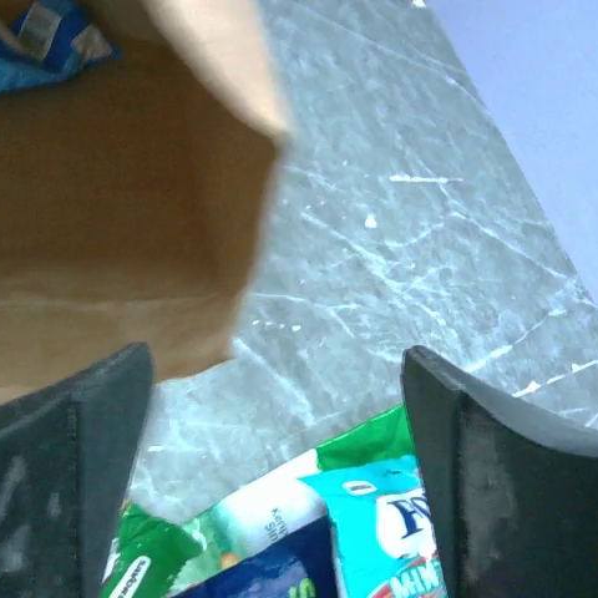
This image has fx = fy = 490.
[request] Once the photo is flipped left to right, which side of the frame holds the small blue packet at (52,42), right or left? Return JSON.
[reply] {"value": "right"}
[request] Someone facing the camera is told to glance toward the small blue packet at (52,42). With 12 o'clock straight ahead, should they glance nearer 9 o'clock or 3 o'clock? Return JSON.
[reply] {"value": "3 o'clock"}
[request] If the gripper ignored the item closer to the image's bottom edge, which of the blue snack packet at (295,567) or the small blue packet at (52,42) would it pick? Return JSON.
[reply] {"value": "the small blue packet"}
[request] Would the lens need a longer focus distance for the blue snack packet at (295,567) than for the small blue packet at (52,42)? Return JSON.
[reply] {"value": "no"}
